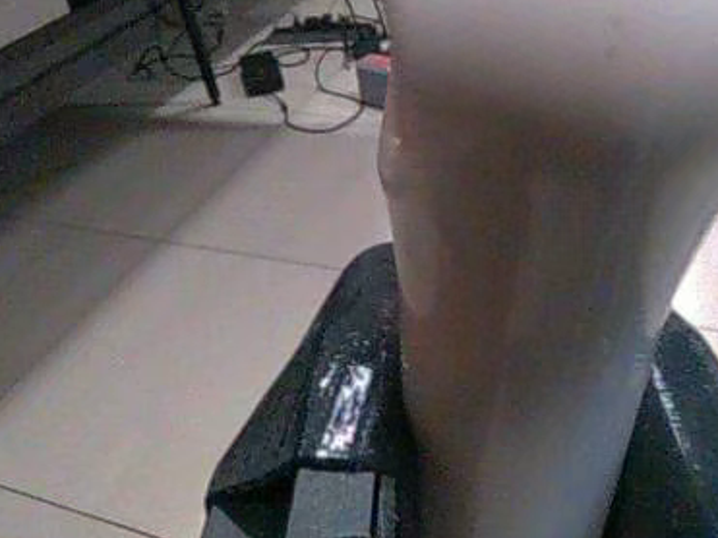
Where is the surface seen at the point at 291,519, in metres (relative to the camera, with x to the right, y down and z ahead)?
(-0.005, 0.018, 0.059)

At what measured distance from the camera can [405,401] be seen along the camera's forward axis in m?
0.066

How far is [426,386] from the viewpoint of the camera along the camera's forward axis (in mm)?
61

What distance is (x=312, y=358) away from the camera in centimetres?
6.9

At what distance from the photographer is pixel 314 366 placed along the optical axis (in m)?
0.068

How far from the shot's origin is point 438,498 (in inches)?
2.66

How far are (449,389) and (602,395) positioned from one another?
1.1cm

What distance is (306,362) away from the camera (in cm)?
7.0

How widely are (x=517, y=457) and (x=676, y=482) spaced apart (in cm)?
1.3

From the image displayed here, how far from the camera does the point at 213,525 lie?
0.211ft

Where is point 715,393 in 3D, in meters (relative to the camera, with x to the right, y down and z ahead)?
(0.031, 0.011, 0.066)

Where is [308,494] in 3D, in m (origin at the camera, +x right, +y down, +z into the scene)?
(-0.004, 0.016, 0.059)

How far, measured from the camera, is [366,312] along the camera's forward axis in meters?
0.071

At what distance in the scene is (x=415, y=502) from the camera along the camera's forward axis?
69mm
